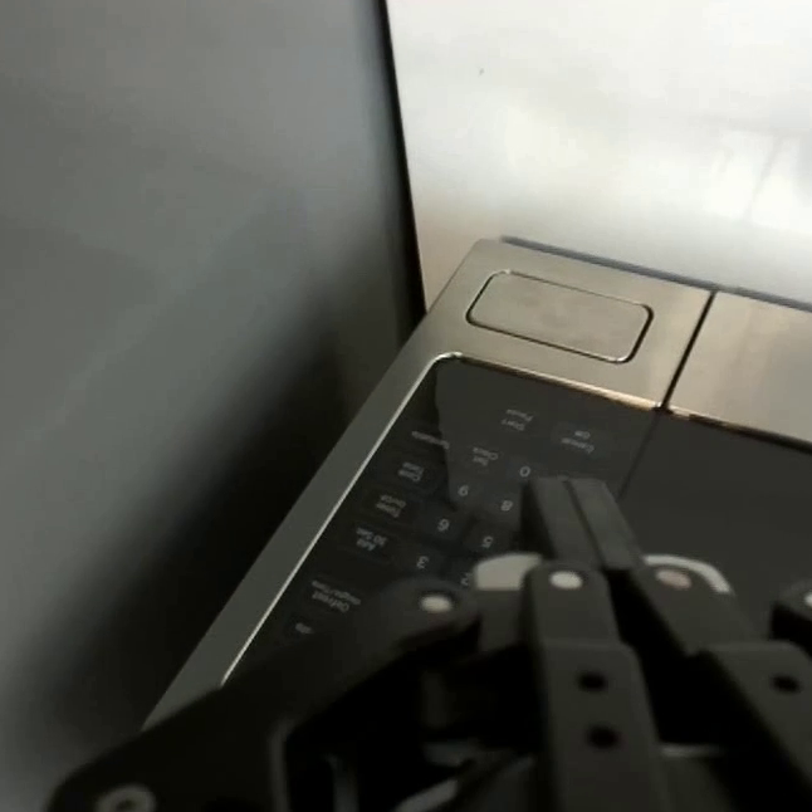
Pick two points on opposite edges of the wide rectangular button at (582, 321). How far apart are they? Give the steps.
Physical size ≈ 6.3 cm
Opposite edges: (478, 296), (639, 336)
Apparent size = √((639 - 478)² + (336 - 296)²) = 166 px
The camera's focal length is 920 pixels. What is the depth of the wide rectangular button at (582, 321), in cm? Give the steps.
Depth = focal length × physical size / apparent size = 920 × 6.3 / 166 = 34.9 cm
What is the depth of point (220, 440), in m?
0.38
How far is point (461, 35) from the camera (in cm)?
33.2
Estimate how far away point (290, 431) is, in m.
0.42
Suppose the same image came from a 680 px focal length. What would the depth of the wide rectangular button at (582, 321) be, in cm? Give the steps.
Depth = focal length × physical size / apparent size = 680 × 6.3 / 166 = 25.8 cm
